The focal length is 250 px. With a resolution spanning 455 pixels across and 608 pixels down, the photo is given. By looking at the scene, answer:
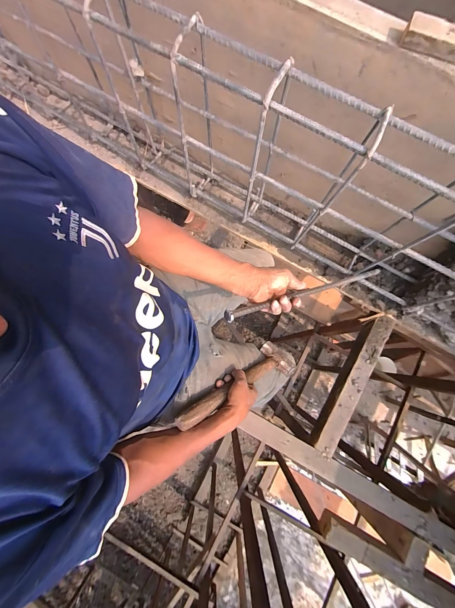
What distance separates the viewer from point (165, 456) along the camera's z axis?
1.324ft

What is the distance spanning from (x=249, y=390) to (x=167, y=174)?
62.2cm

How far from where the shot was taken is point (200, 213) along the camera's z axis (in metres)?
0.720

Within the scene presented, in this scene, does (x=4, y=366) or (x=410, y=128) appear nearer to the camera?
(x=4, y=366)

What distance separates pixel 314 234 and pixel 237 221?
0.726 feet

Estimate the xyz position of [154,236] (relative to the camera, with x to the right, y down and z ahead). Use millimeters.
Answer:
(-121, -112, 420)

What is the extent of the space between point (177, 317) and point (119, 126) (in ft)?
2.099

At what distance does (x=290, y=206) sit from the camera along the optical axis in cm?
72.7

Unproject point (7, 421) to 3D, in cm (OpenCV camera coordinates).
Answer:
(-14.5, 7.8, 16.7)

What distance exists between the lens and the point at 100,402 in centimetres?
22.7

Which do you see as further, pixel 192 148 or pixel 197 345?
pixel 192 148

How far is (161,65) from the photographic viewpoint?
56.7cm

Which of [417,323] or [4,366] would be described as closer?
[4,366]

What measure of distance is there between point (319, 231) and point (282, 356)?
1.141 feet

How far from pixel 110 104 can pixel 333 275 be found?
77.9 centimetres

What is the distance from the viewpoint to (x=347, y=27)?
14.24 inches

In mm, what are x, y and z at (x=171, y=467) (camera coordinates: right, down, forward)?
(-88, 255, 396)

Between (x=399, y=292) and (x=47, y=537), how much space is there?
0.801 m

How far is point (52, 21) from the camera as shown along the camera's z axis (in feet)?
1.889

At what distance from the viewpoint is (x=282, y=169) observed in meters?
0.621

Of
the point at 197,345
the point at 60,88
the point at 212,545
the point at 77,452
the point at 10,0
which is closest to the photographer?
the point at 77,452

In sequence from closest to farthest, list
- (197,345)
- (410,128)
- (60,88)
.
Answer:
1. (410,128)
2. (197,345)
3. (60,88)

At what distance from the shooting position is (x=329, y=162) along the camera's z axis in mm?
547
